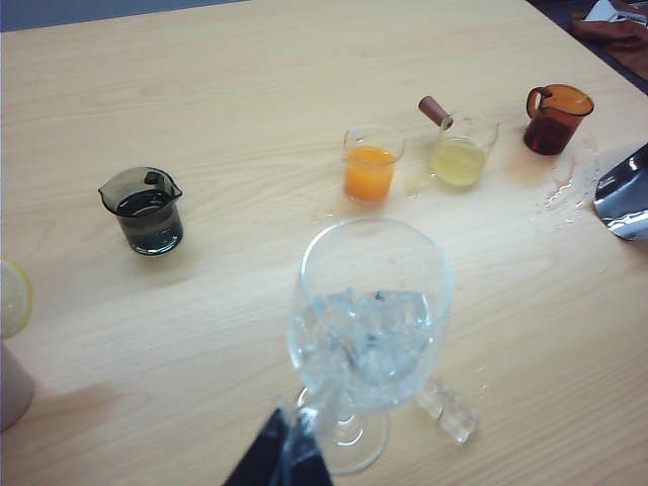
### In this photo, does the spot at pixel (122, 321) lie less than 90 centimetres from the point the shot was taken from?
yes

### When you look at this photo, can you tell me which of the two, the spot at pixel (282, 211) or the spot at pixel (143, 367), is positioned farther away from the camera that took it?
the spot at pixel (282, 211)

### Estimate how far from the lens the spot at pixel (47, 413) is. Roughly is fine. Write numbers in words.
thirty-four centimetres

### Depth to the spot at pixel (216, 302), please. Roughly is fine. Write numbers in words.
forty centimetres

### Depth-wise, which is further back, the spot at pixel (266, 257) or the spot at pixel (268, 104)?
the spot at pixel (268, 104)

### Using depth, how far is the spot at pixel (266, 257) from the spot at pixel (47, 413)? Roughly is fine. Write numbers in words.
twenty-one centimetres

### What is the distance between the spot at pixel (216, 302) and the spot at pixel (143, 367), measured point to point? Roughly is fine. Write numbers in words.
eight centimetres

